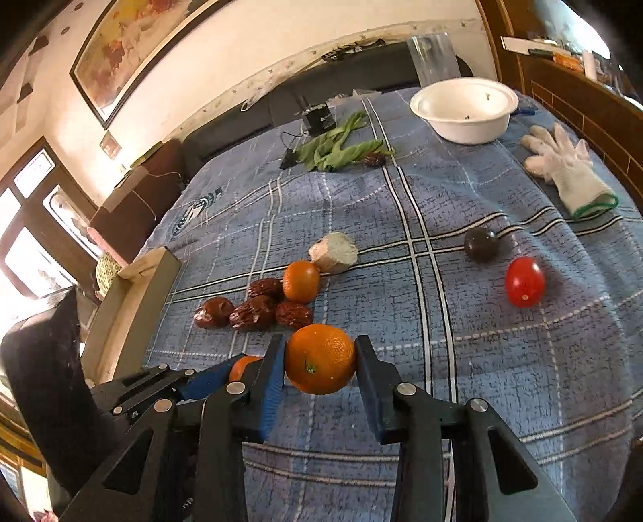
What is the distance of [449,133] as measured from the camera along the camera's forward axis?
0.23 metres

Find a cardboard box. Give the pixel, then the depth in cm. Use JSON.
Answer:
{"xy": [132, 297], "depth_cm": 35.0}

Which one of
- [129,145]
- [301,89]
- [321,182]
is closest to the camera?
[321,182]

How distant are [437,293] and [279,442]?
0.14 metres

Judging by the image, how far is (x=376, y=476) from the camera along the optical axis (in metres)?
0.10

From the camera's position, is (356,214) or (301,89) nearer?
(356,214)

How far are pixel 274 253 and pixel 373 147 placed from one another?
0.19 metres

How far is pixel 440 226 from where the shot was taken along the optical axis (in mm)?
182

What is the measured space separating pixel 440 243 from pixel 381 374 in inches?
5.10

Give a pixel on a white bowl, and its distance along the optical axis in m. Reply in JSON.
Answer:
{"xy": [465, 105], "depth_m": 0.241}

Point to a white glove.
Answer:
[567, 168]

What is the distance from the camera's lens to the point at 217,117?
1269 mm

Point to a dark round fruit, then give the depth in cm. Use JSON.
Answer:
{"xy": [480, 244], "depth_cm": 14.2}

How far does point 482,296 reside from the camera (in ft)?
0.45

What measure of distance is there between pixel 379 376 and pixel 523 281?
10.3cm

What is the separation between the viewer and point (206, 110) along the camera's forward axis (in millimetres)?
1326

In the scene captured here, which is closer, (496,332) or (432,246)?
(496,332)

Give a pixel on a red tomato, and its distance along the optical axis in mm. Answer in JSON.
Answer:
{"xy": [523, 282], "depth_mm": 106}

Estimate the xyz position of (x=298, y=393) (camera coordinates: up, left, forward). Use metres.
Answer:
(-0.076, 0.012, 0.150)

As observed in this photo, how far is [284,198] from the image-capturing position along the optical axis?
0.994ft

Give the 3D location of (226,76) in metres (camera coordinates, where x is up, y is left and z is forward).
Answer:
(1.295, 0.591, 1.120)

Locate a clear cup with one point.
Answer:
[432,58]

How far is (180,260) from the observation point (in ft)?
1.11
